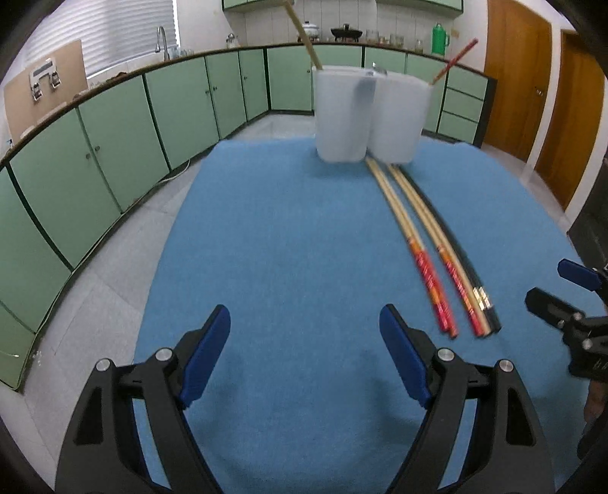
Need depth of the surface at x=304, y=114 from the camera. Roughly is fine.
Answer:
About 7 ft from the camera.
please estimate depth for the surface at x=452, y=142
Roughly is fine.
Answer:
Looks like 6 ft.
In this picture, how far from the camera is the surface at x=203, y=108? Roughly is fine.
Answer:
The surface at x=203, y=108 sits about 4 ft away.
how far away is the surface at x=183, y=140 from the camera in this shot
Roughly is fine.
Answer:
Close to 4 ft.
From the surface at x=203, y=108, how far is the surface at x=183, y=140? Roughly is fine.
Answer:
About 1 ft apart.
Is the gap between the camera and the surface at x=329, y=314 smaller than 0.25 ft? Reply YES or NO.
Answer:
NO
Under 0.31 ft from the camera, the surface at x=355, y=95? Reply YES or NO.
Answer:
NO
